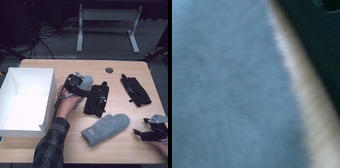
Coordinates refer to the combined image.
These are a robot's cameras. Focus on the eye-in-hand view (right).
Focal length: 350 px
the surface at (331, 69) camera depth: 153 mm
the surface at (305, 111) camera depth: 159 mm
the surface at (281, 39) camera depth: 171 mm
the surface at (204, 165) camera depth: 148 mm
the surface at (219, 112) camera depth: 157 mm
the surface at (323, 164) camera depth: 151 mm
